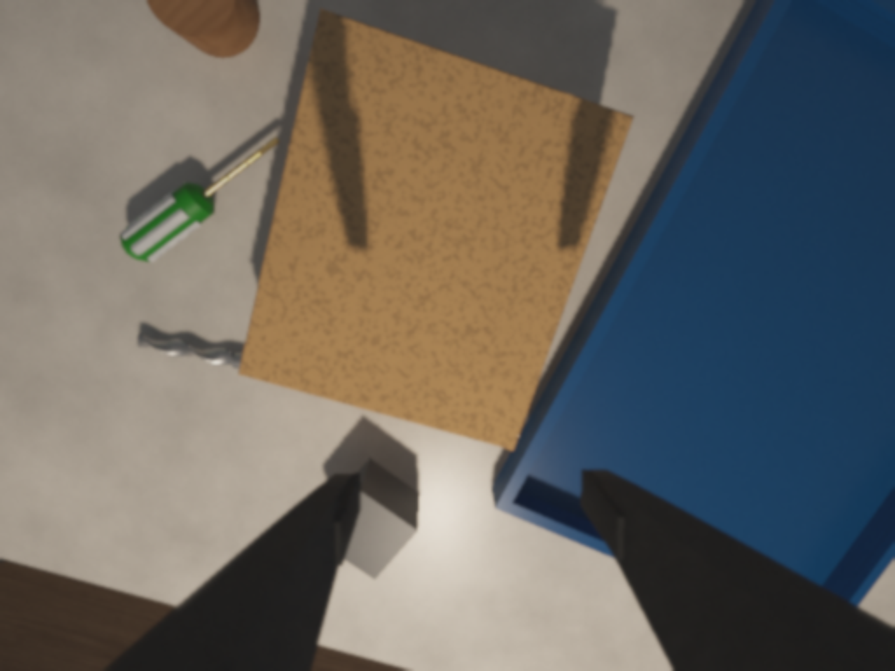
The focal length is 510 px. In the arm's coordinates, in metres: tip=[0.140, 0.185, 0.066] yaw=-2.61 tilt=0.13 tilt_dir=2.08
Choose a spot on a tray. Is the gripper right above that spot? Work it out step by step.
Tray: pixel (750, 315)
Going straight down, the gripper lands at: (460, 402)
Error right in the picture ~ 0.152 m
Error up in the picture ~ 0.027 m
Picture right, in the arm's axes = (cos(yaw), sin(yaw)) = (cos(-2.61), sin(-2.61)) = (-0.862, -0.507)
Picture up, in the arm's axes = (-sin(yaw), cos(yaw)) = (0.507, -0.862)
Move = error right * picture right + error up * picture up = 0.152 * (-0.862, -0.507) + 0.027 * (0.507, -0.862) = (-0.117, -0.100) m
Goal = tip + move = (0.140, 0.185) + (-0.117, -0.100) = (0.023, 0.085) m
Distance to move = sqrt((-0.117)**2 + (-0.100)**2) = 0.154 m
Lined up (within 0.02 m)? 0.154 >= 0.02, so no
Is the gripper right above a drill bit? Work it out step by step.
Drill bit: pixel (189, 350)
Going straight down, the gripper lands at: (460, 402)
Error right in the picture ~ -0.132 m
Error up in the picture ~ 0.014 m
Picture right, in the arm's axes = (cos(yaw), sin(yaw)) = (cos(-2.61), sin(-2.61)) = (-0.862, -0.507)
Picture up, in the arm's axes = (-sin(yaw), cos(yaw)) = (0.507, -0.862)
Move = error right * picture right + error up * picture up = -0.132 * (-0.862, -0.507) + 0.014 * (0.507, -0.862) = (0.121, 0.055) m
Goal = tip + move = (0.140, 0.185) + (0.121, 0.055) = (0.261, 0.240) m
Distance to move = sqrt(0.121**2 + 0.055**2) = 0.133 m
Lined up (within 0.02 m)? 0.133 >= 0.02, so no
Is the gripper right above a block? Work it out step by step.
Block: pixel (381, 519)
Going straight down, the gripper lands at: (460, 402)
Error right in the picture ~ -0.037 m
Error up in the picture ~ -0.065 m
Picture right, in the arm's axes = (cos(yaw), sin(yaw)) = (cos(-2.61), sin(-2.61)) = (-0.862, -0.507)
Picture up, in the arm's axes = (-sin(yaw), cos(yaw)) = (0.507, -0.862)
Move = error right * picture right + error up * picture up = -0.037 * (-0.862, -0.507) + (-0.065) * (0.507, -0.862) = (-0.001, 0.075) m
Goal = tip + move = (0.140, 0.185) + (-0.001, 0.075) = (0.139, 0.260) m
Distance to move = sqrt((-0.001)**2 + 0.075**2) = 0.075 m
Lined up (within 0.02 m)? 0.075 >= 0.02, so no
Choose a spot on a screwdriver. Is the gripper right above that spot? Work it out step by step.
Screwdriver: pixel (177, 215)
Going straight down, the gripper lands at: (460, 402)
Error right in the picture ~ -0.125 m
Error up in the picture ~ 0.079 m
Picture right, in the arm's axes = (cos(yaw), sin(yaw)) = (cos(-2.61), sin(-2.61)) = (-0.862, -0.507)
Picture up, in the arm's axes = (-sin(yaw), cos(yaw)) = (0.507, -0.862)
Move = error right * picture right + error up * picture up = -0.125 * (-0.862, -0.507) + 0.079 * (0.507, -0.862) = (0.148, -0.005) m
Goal = tip + move = (0.140, 0.185) + (0.148, -0.005) = (0.288, 0.180) m
Distance to move = sqrt(0.148**2 + (-0.005)**2) = 0.148 m
Lined up (within 0.02 m)? 0.148 >= 0.02, so no
